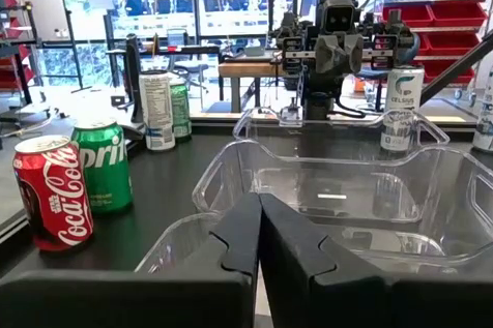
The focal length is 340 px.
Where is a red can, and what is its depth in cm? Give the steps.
Pixel: (47, 158)
Edges: (40, 137), (68, 248)
Apparent size = √((68 − 40)² + (248 − 137)²) = 114 px
Physical size ≈ 12.4 cm
Distance = focal length × physical size / apparent size = 340 × 12.4 / 114 = 37.0 cm
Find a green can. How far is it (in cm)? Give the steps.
Pixel: (97, 136)
Edges: (95, 120), (108, 212)
Apparent size = √((108 − 95)² + (212 − 120)²) = 93 px
Physical size ≈ 11.8 cm
Distance = focal length × physical size / apparent size = 340 × 11.8 / 93 = 43.1 cm
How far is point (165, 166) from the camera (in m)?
0.552
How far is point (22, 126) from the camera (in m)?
3.246
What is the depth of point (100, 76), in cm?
391.2
